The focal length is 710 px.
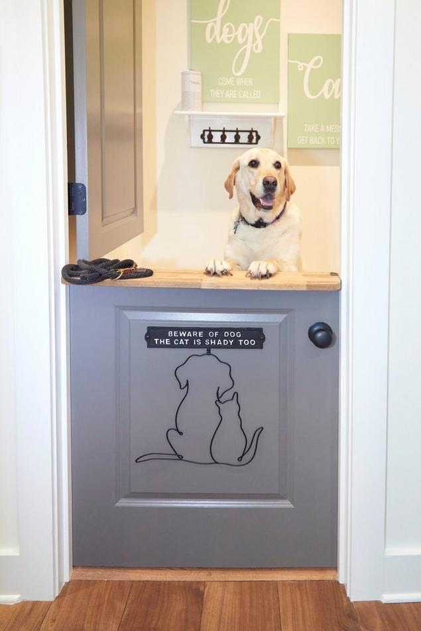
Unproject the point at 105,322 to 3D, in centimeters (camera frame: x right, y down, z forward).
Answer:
(-29, 2, 197)

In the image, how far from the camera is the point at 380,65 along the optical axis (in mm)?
1771

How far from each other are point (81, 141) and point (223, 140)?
1.64 meters

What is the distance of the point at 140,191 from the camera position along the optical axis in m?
2.77

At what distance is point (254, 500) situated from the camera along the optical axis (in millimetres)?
2021

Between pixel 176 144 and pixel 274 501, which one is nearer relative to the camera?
pixel 274 501

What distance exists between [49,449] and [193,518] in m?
0.46

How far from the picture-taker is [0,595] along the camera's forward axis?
1904 mm

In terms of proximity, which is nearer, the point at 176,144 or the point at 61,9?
the point at 61,9

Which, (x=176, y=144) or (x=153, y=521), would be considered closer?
(x=153, y=521)

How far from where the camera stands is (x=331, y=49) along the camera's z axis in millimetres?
3369

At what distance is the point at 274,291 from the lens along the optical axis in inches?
76.5

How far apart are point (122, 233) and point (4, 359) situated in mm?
690

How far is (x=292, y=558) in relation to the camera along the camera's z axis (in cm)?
202

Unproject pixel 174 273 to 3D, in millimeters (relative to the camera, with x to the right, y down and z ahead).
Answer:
(-104, -122, 2068)

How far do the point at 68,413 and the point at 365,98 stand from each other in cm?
115

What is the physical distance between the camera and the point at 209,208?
3568 millimetres

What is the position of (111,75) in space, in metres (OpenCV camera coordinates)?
(-0.30, -0.73, 2.17)

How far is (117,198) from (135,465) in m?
0.86

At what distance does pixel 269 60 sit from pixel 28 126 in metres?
1.89

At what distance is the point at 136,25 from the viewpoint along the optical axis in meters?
2.62
